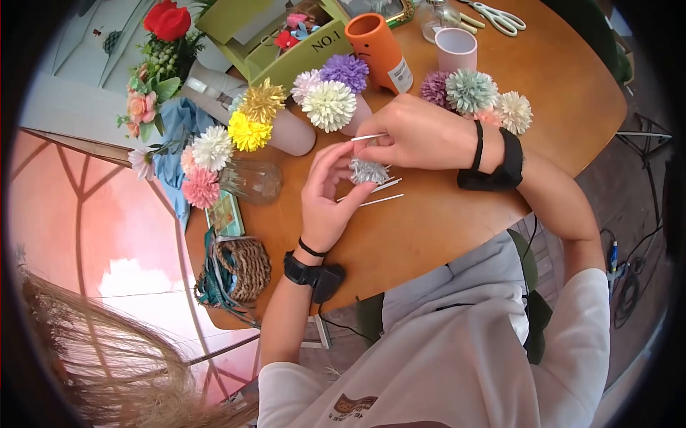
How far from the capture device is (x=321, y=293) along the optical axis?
31.9 centimetres

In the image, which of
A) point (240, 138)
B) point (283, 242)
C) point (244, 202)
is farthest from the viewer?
point (244, 202)

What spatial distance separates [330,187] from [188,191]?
207mm

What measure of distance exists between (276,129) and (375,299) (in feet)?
1.756

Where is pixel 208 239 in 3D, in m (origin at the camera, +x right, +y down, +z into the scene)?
(-0.276, 0.062, 0.379)

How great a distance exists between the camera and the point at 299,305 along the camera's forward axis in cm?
32.3

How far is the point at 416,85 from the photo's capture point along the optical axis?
0.317 meters

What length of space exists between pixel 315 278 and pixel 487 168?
0.270 metres

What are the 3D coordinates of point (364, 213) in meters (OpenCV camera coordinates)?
(0.031, 0.007, 0.335)

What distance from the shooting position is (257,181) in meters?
0.423

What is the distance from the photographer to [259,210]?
42.5 cm

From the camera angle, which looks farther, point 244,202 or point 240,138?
point 244,202

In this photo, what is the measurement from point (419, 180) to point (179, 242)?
1.079 metres

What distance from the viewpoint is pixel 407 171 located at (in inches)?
12.31

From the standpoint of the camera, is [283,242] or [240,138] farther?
[283,242]

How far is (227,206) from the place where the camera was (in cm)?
44.7

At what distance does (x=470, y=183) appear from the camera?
22.4cm

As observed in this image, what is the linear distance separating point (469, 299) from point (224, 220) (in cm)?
59.1

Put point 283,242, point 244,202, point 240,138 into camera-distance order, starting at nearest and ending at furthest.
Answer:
point 240,138
point 283,242
point 244,202

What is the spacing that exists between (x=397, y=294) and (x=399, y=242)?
1.000ft

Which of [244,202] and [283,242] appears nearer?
[283,242]

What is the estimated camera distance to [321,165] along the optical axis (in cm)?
26.0

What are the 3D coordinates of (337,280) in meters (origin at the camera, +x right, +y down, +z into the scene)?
(-0.010, 0.102, 0.305)
